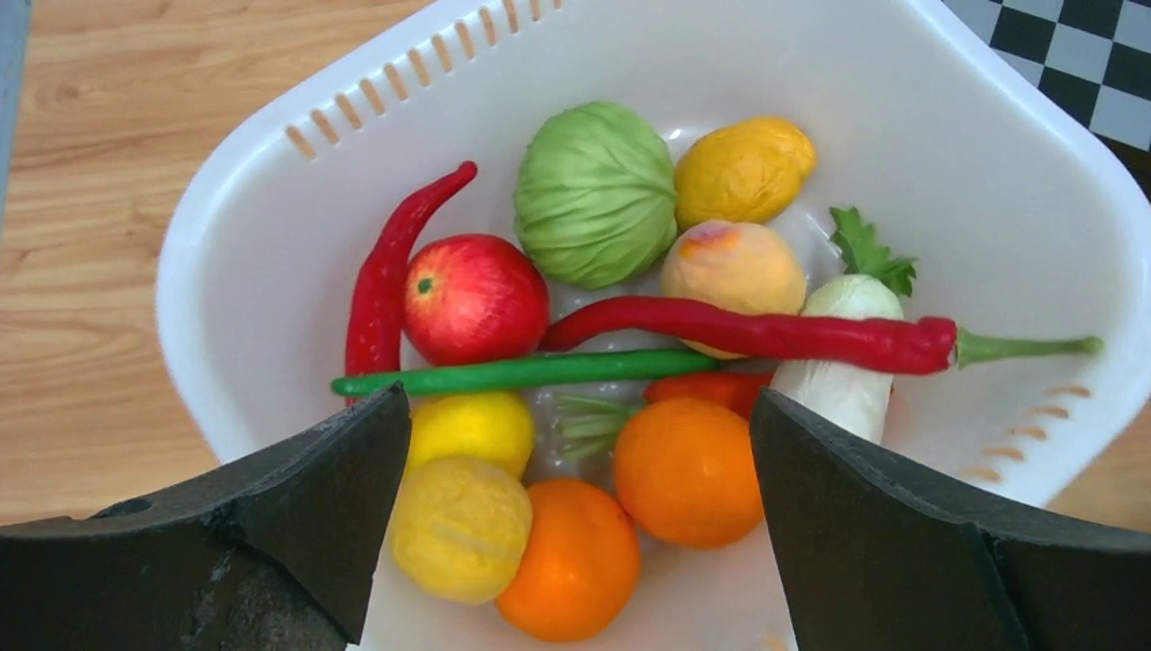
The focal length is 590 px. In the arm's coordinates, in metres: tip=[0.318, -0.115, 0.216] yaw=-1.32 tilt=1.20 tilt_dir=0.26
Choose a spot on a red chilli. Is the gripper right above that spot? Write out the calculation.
Red chilli: pixel (920, 346)
Spot straight below the gripper: (590, 463)
Offset right in the picture: about 0.140 m
Offset up in the picture: about 0.040 m
Picture right, in the arm's axes = (cos(yaw), sin(yaw)) = (cos(-1.32), sin(-1.32)) = (0.248, -0.969)
Picture up, in the arm's axes = (-sin(yaw), cos(yaw)) = (0.969, 0.248)
Move = offset right * picture right + offset up * picture up = 0.140 * (0.248, -0.969) + 0.040 * (0.969, 0.248) = (0.073, -0.126) m
New position = tip + move = (0.318, -0.115) + (0.073, -0.126) = (0.391, -0.241) m
Distance to move = sqrt(0.073^2 + (-0.126)^2) = 0.146 m
Lined up (within 0.02 m)? 0.146 >= 0.02, so no
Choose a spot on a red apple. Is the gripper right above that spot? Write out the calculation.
Red apple: pixel (477, 305)
Spot straight below the gripper: (590, 463)
Offset right in the picture: about -0.054 m
Offset up in the picture: about 0.070 m
Picture right, in the arm's axes = (cos(yaw), sin(yaw)) = (cos(-1.32), sin(-1.32)) = (0.248, -0.969)
Picture up, in the arm's axes = (-sin(yaw), cos(yaw)) = (0.969, 0.248)
Move = offset right * picture right + offset up * picture up = -0.054 * (0.248, -0.969) + 0.070 * (0.969, 0.248) = (0.054, 0.070) m
New position = tip + move = (0.318, -0.115) + (0.054, 0.070) = (0.372, -0.045) m
Distance to move = sqrt(0.054^2 + 0.070^2) = 0.088 m
Lined up (within 0.02 m)? 0.088 >= 0.02, so no
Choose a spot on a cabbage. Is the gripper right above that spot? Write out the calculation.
Cabbage: pixel (597, 168)
Spot straight below the gripper: (590, 463)
Offset right in the picture: about 0.005 m
Offset up in the picture: about 0.132 m
Picture right, in the arm's axes = (cos(yaw), sin(yaw)) = (cos(-1.32), sin(-1.32)) = (0.248, -0.969)
Picture up, in the arm's axes = (-sin(yaw), cos(yaw)) = (0.969, 0.248)
Move = offset right * picture right + offset up * picture up = 0.005 * (0.248, -0.969) + 0.132 * (0.969, 0.248) = (0.129, 0.028) m
New position = tip + move = (0.318, -0.115) + (0.129, 0.028) = (0.447, -0.087) m
Distance to move = sqrt(0.129^2 + 0.028^2) = 0.132 m
Lined up (within 0.02 m)? 0.132 >= 0.02, so no
